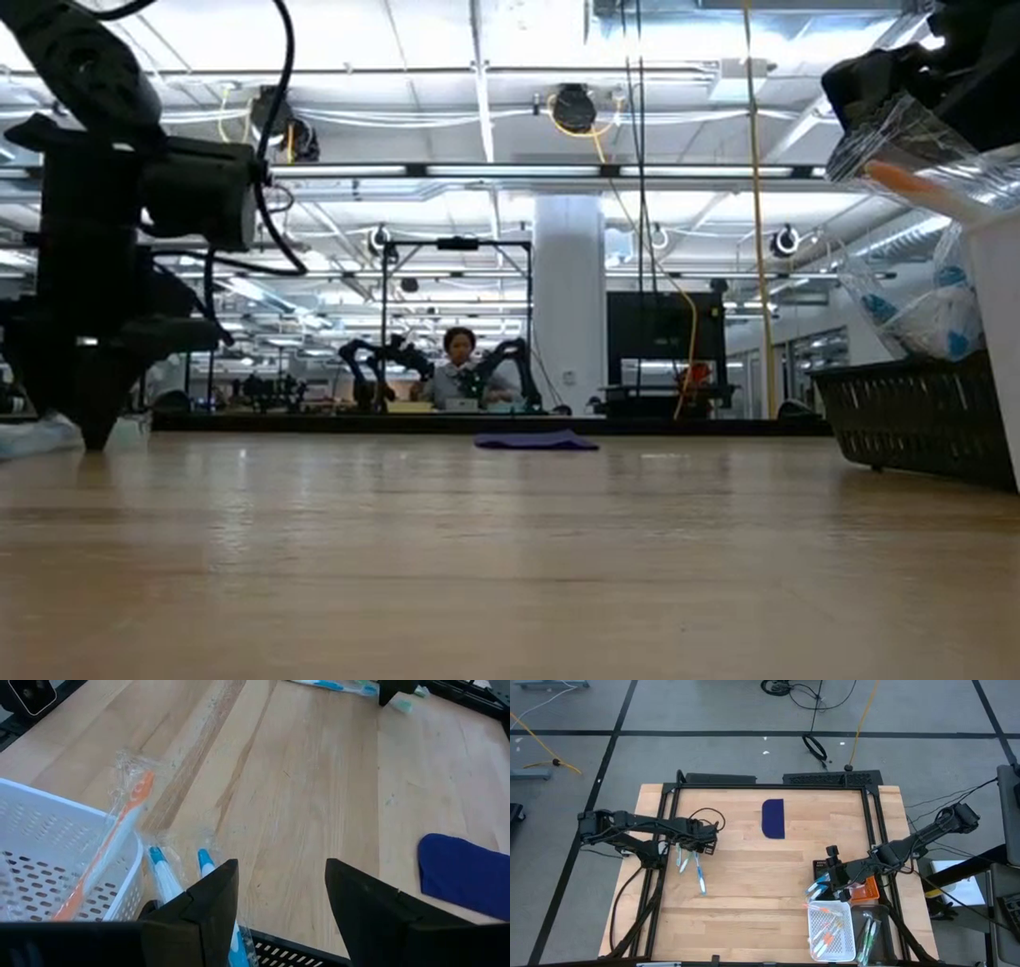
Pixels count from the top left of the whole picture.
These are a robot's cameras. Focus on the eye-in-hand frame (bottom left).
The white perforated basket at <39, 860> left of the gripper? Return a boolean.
True
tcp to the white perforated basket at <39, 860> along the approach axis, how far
0.093 m.
